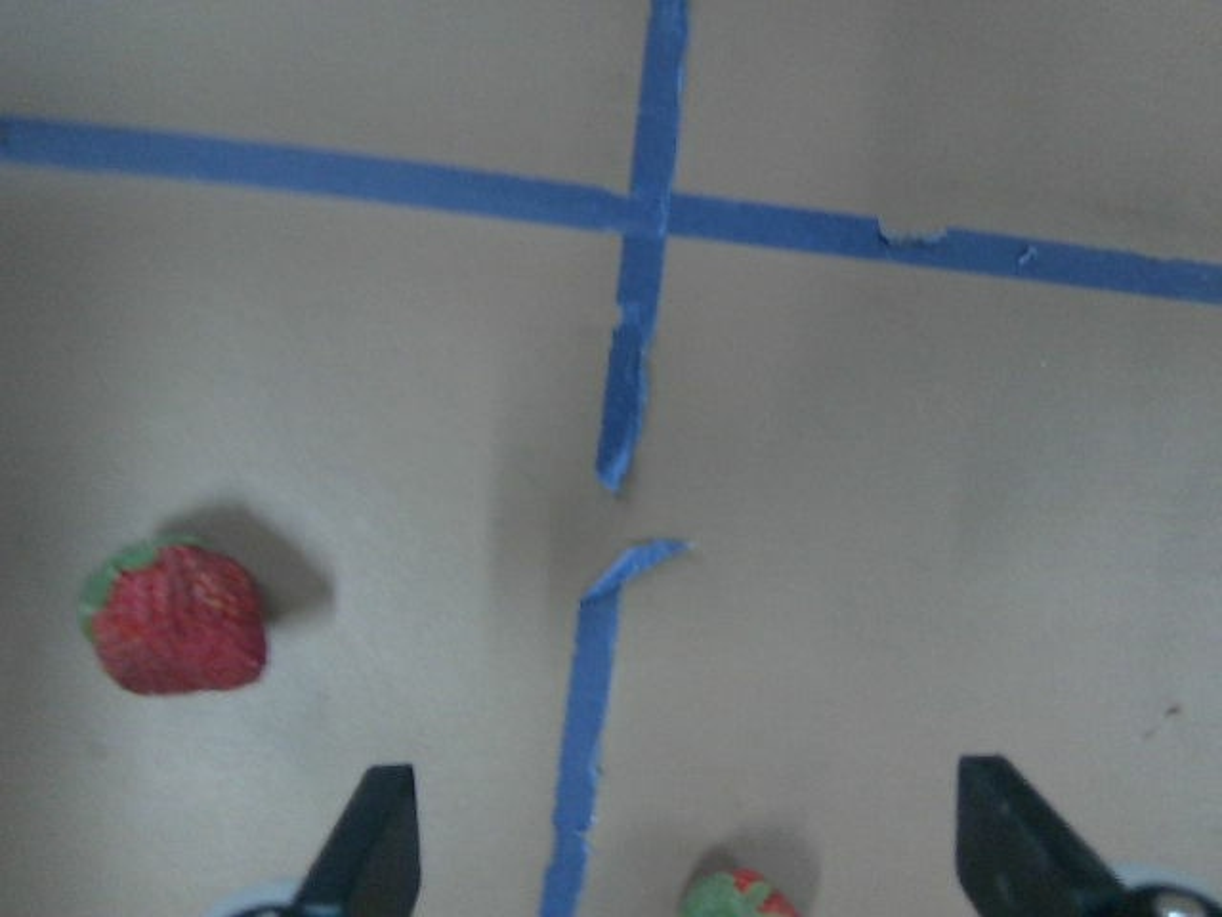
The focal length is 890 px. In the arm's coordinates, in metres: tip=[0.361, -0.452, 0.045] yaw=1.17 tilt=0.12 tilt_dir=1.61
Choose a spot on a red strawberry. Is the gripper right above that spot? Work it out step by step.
Red strawberry: pixel (172, 621)
Going straight down, the gripper lands at: (644, 696)
Offset right in the image ~ -0.095 m
Offset up in the image ~ 0.028 m
Image right, in the arm's axes = (cos(yaw), sin(yaw)) = (cos(1.17), sin(1.17)) = (0.390, 0.921)
Image up, in the arm's axes = (-sin(yaw), cos(yaw)) = (-0.921, 0.390)
Move = offset right * image right + offset up * image up = -0.095 * (0.390, 0.921) + 0.028 * (-0.921, 0.390) = (-0.063, -0.077) m
Goal = tip + move = (0.361, -0.452) + (-0.063, -0.077) = (0.298, -0.529) m
Distance to move = sqrt((-0.063)**2 + (-0.077)**2) = 0.099 m
Lined up (within 0.02 m)? 0.099 >= 0.02, so no
